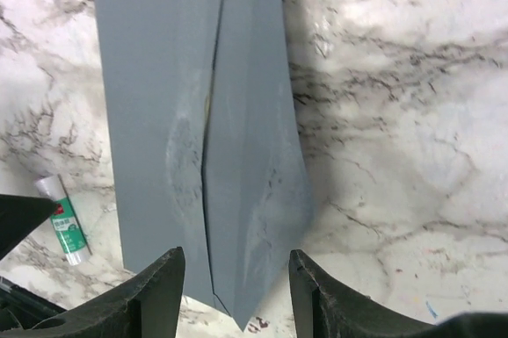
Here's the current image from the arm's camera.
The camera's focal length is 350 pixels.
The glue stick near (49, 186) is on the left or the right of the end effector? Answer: Left.
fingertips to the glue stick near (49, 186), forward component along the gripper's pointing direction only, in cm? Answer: 12.5 cm.
